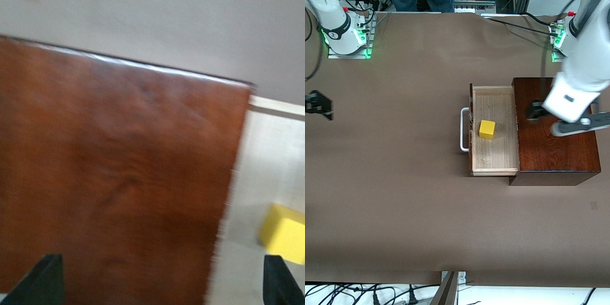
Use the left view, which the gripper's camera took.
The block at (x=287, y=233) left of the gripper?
Nope.
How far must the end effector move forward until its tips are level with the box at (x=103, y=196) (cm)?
The forward offset of the box at (x=103, y=196) from the gripper's fingertips along the gripper's axis is 17.9 centimeters.
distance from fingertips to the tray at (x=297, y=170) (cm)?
The distance from the fingertips to the tray at (x=297, y=170) is 31.7 centimeters.
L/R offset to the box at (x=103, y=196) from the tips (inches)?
The arm's lateral step to align the jaws with the box at (x=103, y=196) is 2.8 inches to the left.
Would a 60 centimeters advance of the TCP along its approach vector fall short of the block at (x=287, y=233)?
Nope.
